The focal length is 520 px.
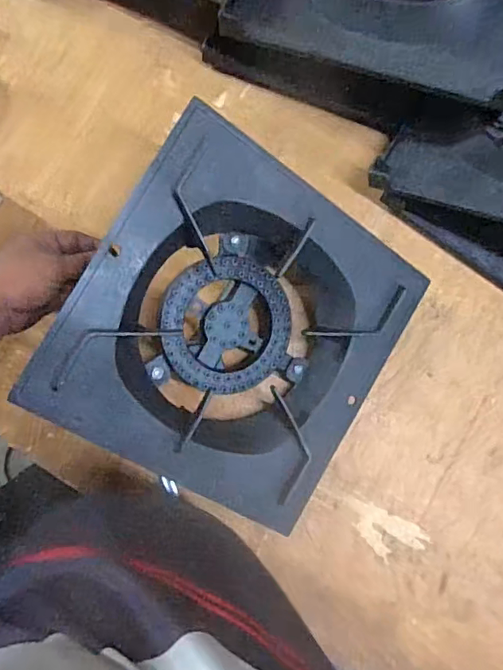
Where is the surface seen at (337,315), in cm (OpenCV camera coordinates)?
(8.5, -2.0, 52.5)

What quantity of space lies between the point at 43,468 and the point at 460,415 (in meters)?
0.45

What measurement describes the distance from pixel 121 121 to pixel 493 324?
48.4 cm

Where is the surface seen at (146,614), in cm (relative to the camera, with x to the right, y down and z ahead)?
(-5.5, 14.5, 27.0)

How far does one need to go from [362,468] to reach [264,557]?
0.14 meters

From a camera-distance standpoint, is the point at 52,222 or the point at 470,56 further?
the point at 52,222

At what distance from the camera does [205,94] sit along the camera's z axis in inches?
24.06

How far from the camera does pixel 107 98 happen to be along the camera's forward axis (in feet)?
1.97

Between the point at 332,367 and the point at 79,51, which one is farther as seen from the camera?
the point at 79,51

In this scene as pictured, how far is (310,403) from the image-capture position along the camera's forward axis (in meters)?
0.52

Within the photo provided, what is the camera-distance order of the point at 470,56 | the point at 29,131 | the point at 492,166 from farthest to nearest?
the point at 29,131 → the point at 492,166 → the point at 470,56

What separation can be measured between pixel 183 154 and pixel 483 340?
384mm

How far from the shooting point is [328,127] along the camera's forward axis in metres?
0.61

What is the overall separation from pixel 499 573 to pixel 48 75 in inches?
29.08

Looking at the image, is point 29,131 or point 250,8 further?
point 29,131

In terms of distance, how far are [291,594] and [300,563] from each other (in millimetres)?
30

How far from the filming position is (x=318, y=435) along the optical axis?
0.52 meters

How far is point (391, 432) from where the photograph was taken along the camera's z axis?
56.6 centimetres

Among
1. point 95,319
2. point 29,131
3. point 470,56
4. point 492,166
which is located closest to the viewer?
point 95,319

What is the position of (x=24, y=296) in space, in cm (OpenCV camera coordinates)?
(-19.8, -3.4, 44.1)

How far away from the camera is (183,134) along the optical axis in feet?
1.42

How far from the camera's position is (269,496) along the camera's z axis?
1.660 feet

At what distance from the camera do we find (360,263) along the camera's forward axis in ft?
1.67
